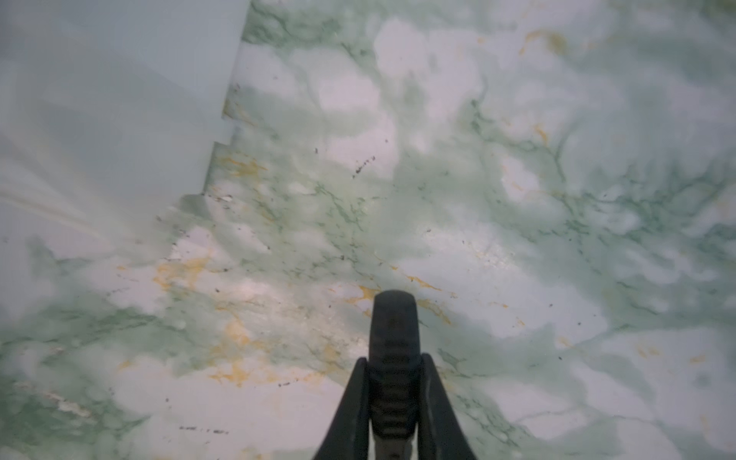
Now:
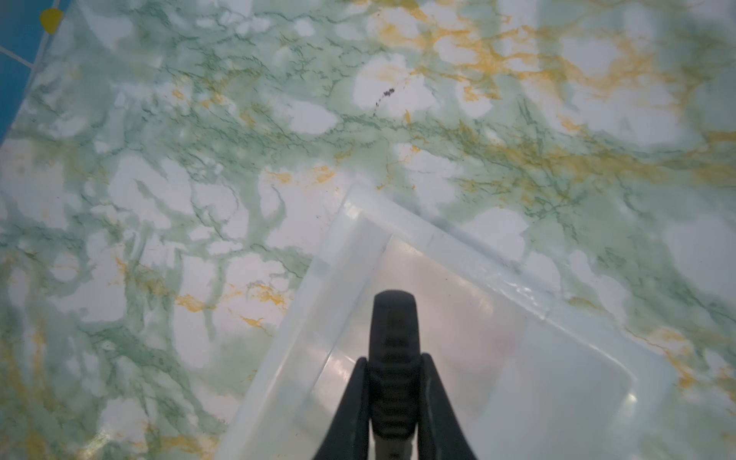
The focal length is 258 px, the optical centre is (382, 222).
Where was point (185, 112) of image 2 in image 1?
out of view
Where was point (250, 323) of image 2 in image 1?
out of view
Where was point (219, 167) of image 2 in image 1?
out of view
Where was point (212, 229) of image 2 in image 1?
out of view
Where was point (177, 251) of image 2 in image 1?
out of view
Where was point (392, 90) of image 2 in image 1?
out of view
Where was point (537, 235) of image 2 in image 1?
out of view
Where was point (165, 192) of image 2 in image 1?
out of view
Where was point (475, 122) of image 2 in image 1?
out of view
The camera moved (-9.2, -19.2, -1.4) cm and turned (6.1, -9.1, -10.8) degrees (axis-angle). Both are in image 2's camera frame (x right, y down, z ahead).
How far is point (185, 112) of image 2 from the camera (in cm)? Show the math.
Match in image 1: out of view, so can't triangulate
Estimated depth ≈ 21.5 cm
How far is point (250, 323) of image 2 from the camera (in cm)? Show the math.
Match in image 1: out of view, so can't triangulate
Estimated depth ≈ 19.3 cm
